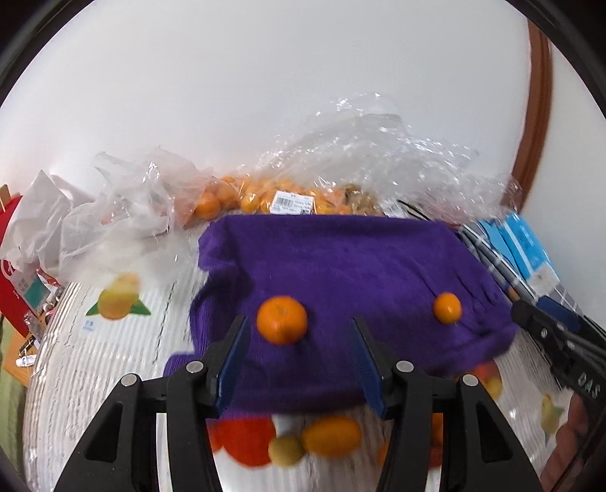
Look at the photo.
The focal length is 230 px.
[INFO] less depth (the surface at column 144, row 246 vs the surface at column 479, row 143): surface at column 144, row 246
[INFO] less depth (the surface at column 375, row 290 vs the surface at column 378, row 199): surface at column 375, row 290
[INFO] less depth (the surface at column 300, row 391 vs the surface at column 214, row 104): surface at column 300, row 391
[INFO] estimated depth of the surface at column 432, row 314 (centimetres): 22.3
